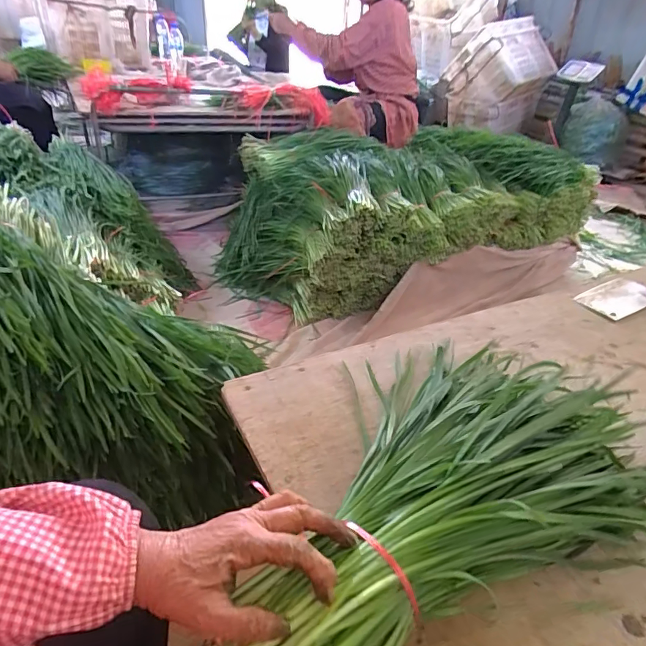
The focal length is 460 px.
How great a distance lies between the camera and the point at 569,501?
0.389 meters

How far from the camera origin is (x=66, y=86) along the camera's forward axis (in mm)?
1753

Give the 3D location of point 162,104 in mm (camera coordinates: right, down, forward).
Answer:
(-547, -745, 1560)

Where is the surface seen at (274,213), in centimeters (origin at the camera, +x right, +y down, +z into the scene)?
(-15.0, -33.7, 141.4)

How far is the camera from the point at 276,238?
1396 mm

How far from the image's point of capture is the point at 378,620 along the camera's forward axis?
1.001 feet

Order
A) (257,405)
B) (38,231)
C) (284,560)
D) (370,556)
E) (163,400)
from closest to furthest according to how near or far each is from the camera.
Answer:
(284,560), (370,556), (257,405), (163,400), (38,231)

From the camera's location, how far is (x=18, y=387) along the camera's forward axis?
56.1 centimetres

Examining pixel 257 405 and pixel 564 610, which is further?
pixel 257 405

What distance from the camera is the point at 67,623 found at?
0.904 feet

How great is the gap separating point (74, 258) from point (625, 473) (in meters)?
1.062

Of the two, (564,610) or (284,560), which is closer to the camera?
(284,560)

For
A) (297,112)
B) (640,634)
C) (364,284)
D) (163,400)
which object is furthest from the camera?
(297,112)

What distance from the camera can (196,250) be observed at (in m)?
1.705

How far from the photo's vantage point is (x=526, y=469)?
406mm

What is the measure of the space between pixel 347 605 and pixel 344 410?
27.5 cm

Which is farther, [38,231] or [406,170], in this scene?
[406,170]

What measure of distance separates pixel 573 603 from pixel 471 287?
3.909ft

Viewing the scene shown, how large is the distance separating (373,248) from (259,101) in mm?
748

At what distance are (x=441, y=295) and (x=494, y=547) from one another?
1188mm

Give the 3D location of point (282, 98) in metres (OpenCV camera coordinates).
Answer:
(-0.152, -0.838, 1.711)

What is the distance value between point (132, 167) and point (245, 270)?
3.199 feet

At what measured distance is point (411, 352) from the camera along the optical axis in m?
0.683
